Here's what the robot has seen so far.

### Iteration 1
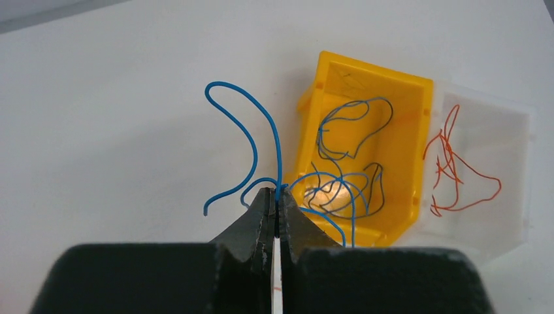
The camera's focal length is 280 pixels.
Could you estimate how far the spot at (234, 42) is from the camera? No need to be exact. Depth: 0.34 metres.
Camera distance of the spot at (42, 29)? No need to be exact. Depth: 0.30 metres.
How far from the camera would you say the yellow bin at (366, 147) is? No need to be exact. Somewhere near 0.34 metres.

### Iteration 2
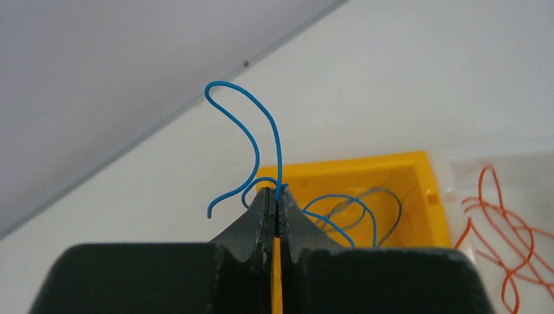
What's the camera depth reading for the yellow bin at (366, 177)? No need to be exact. Roughly 0.21 metres from the viewpoint.
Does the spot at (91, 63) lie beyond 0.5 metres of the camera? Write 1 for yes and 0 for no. 0
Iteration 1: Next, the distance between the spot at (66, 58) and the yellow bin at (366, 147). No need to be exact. Straight line: 0.35 metres.
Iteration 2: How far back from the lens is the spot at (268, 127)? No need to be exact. I'd say 0.32 metres.
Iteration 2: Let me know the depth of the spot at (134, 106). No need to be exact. Maybe 0.32 metres.
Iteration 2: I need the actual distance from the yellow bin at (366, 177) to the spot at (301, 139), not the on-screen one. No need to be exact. About 0.11 metres apart.
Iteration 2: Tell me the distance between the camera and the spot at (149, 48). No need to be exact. 0.29 metres.
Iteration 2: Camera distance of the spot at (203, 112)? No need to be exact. 0.34 metres or so.
